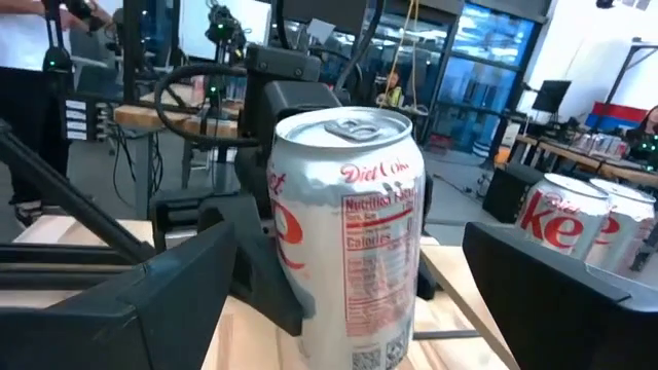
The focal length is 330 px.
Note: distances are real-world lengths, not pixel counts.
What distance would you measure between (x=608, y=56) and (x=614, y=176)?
71.99 inches

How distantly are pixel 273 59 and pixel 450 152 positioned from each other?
5336 millimetres

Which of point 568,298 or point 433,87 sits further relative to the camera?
point 433,87

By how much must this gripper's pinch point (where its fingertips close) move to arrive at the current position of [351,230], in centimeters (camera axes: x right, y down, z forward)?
(-0.2, -0.1, 0.8)

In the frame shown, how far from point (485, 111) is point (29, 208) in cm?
540.6

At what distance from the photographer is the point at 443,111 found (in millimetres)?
5067

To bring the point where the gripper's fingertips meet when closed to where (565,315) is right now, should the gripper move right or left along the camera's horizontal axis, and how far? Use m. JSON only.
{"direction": "right", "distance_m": 0.039}

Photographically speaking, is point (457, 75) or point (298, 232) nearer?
point (298, 232)

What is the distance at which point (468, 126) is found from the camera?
5.148 metres

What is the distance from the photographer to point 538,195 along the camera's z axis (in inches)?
12.37

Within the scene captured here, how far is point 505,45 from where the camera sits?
4848 millimetres

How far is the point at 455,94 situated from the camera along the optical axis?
16.450 feet

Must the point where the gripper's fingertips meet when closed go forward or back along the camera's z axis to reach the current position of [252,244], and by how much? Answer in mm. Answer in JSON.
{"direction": "forward", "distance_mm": 54}

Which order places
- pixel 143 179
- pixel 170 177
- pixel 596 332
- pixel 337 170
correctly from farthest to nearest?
pixel 170 177
pixel 143 179
pixel 337 170
pixel 596 332

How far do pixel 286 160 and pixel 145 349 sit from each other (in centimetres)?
7.6

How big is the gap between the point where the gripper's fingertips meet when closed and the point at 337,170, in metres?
0.024

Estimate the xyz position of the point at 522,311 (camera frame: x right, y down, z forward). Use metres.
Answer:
(0.048, 0.032, 0.080)

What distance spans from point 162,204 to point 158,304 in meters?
0.122

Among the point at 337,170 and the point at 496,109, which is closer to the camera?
the point at 337,170

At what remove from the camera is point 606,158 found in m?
2.648

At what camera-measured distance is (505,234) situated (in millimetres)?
92

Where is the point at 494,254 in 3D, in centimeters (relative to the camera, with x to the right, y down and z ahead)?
(4.6, 2.0, 9.1)

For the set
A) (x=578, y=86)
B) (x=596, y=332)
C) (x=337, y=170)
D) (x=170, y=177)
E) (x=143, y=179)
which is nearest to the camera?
(x=596, y=332)

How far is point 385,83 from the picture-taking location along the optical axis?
4.199 meters

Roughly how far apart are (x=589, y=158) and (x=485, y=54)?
9.157ft

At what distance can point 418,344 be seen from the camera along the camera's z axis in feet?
1.474

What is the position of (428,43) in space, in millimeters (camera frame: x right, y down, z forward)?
(1424, -1927, 4667)
